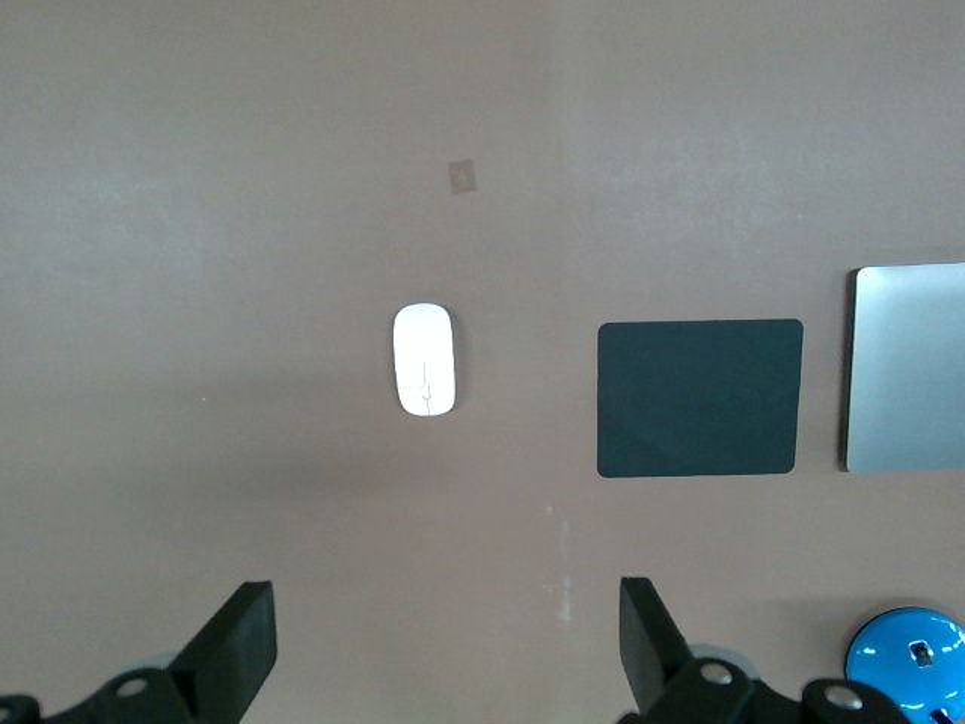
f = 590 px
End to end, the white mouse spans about 11 centimetres.
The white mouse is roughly 6 centimetres across.
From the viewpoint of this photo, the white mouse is 57 centimetres away.
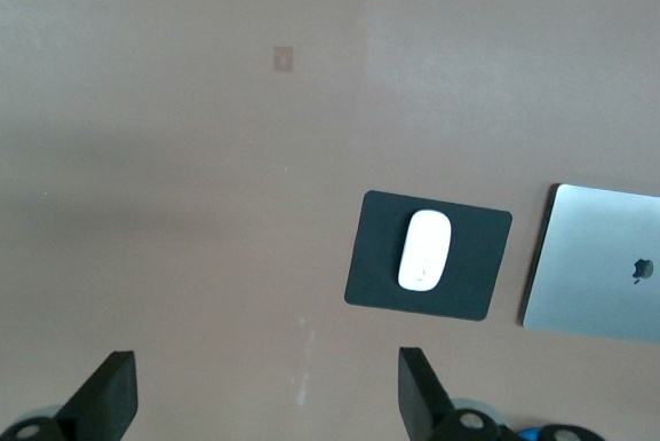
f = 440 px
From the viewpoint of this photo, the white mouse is 58 centimetres away.
